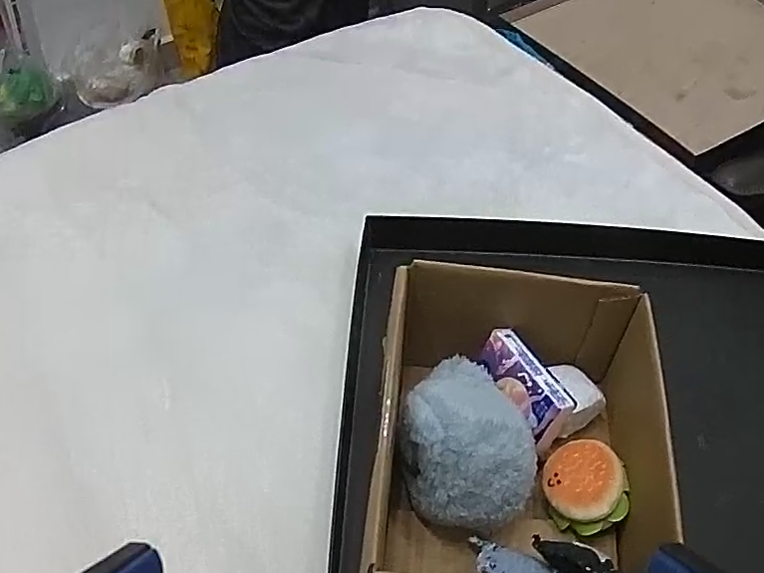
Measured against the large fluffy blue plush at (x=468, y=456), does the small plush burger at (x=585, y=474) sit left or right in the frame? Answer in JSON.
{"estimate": "right"}
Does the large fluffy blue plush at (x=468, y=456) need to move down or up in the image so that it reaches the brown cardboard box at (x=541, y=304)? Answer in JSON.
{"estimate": "up"}
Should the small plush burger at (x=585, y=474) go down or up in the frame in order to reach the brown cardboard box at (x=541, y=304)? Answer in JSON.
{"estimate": "up"}
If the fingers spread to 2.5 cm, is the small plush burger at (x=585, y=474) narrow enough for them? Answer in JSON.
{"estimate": false}
